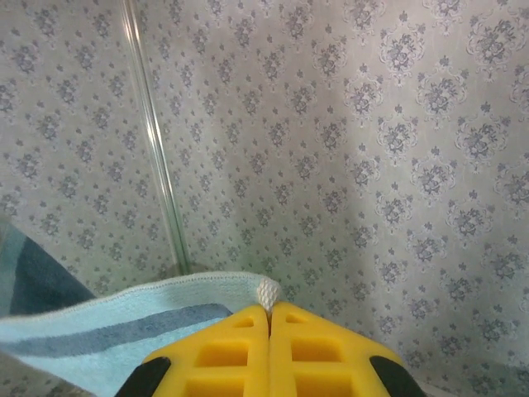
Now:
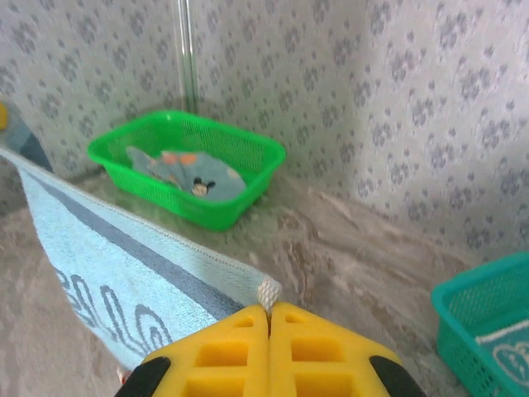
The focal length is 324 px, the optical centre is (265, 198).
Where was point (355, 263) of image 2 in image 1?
out of view
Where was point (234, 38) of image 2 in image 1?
[214, 216]
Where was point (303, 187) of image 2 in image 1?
hidden
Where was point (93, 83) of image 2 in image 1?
[93, 280]
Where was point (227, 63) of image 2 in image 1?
[212, 234]
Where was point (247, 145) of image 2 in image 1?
hidden
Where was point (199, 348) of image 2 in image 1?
on the gripper
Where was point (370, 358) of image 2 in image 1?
on the gripper
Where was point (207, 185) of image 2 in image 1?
hidden
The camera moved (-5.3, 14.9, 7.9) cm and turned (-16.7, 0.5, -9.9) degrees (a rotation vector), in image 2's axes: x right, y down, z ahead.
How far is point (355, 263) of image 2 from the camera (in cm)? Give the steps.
In image 1: out of view, so can't triangulate
Depth: about 58.1 cm
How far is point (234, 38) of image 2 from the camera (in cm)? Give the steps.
In image 1: (214, 216)
Lens distortion: small
Without the rotation = (214, 216) rotated by (16.7, -0.5, 9.9) degrees = (215, 111)
Disparity in y = 111 - 38 = 73 px
Pixels from centre = 111 - 198 = -87 px
Depth = (focal length * move down - pixels from centre * move ahead) / disparity = (324 * 14.9 - (-87) * 7.9) / 73 = (4827.6 - (-687.3)) / 73 = 5514.9 / 73 = 75.5 cm
